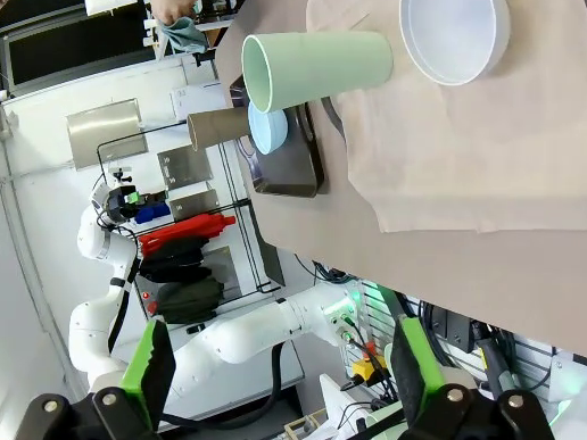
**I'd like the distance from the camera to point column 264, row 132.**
78.2 centimetres.

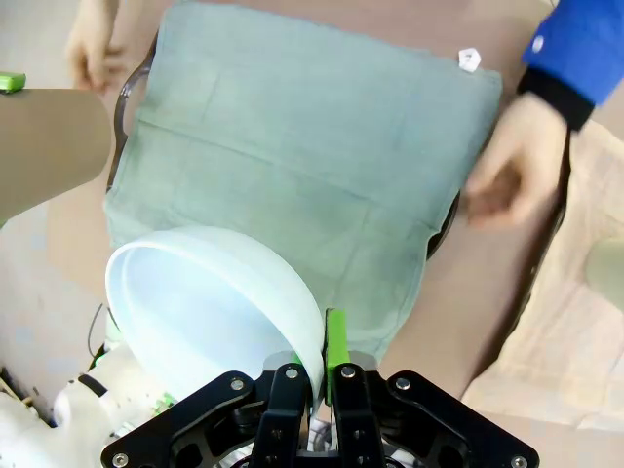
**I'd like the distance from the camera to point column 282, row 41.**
35.6 centimetres.

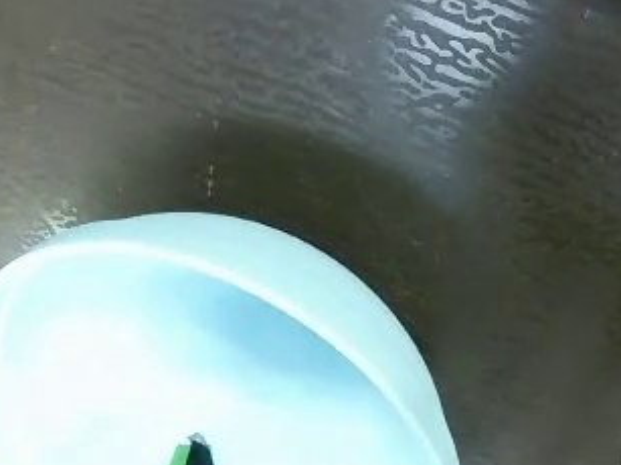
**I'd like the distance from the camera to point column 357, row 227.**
16.7 centimetres.

